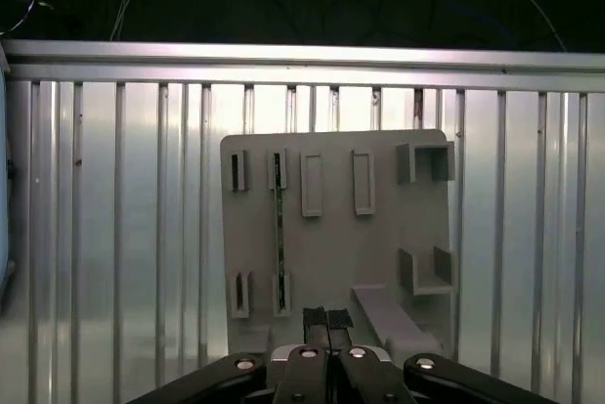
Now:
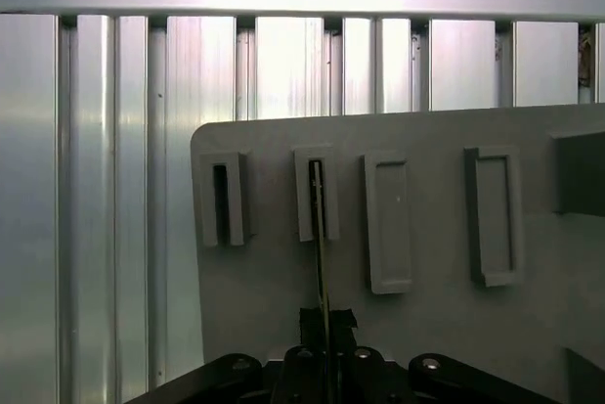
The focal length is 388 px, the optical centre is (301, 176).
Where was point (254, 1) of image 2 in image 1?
[253, 77]
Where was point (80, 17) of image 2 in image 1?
[169, 84]
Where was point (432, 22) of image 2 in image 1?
[340, 87]
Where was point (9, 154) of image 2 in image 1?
[135, 148]
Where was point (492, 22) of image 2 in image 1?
[370, 88]
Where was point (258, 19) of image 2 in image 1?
[255, 85]
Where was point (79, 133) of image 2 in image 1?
[168, 139]
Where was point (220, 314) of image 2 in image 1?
[233, 226]
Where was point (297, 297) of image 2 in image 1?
[269, 219]
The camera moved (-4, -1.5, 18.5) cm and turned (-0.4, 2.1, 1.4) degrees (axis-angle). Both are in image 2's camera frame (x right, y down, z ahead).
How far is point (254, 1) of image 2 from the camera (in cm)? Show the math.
Match in image 1: (253, 77)
Lens distortion: small
Without the rotation = (253, 77) rotated by (0.4, -2.1, -1.4) degrees = (236, 75)
Disparity in y = 75 - 1 = 74 px
Pixels from centre = 75 - 176 = -101 px
Depth = (focal length * move down - pixels from centre * move ahead) / disparity = (388 * (-1.5) - (-101) * 18.5) / 74 = (-582 - (-1868.5)) / 74 = 1286.5 / 74 = 17.4 cm
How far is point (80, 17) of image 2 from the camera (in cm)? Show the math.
Match in image 1: (169, 84)
Lens distortion: small
Without the rotation = (169, 84) rotated by (0.4, -2.1, -1.4) degrees = (150, 83)
Disparity in x = 150 - 80 = 70 px
Pixels from centre = 150 - 301 = -151 px
Depth = (focal length * move right - pixels from centre * move ahead) / disparity = (388 * (-4) - (-151) * 18.5) / 70 = (-1552 - (-2793.5)) / 70 = 1241.5 / 70 = 17.7 cm
